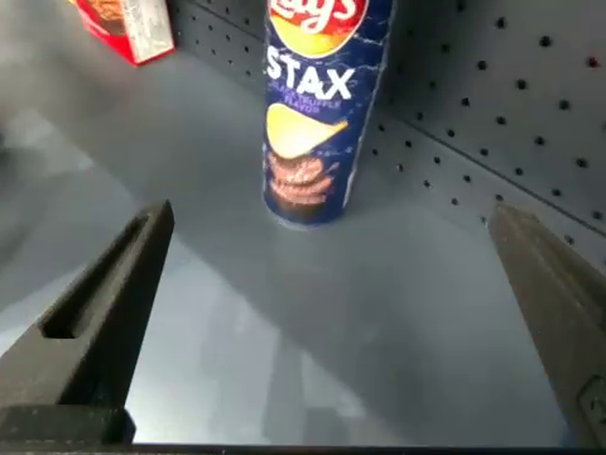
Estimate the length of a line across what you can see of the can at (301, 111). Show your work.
Real size ≈ 6.1 cm
Opposite edges: (266, 111), (368, 113)
Size in the image = √((368 − 266)² + (113 − 111)²) = 102 px
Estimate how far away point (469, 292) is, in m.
0.29
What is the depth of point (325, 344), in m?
0.26
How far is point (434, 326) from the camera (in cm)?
27.6
